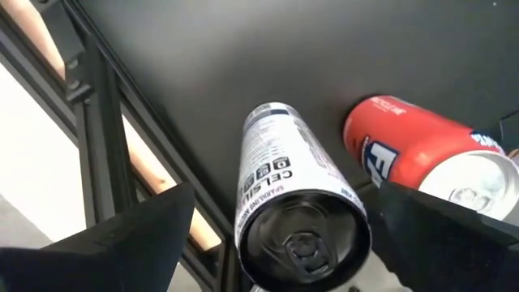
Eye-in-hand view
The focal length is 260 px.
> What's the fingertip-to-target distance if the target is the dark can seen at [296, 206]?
It measures 1.6 centimeters.
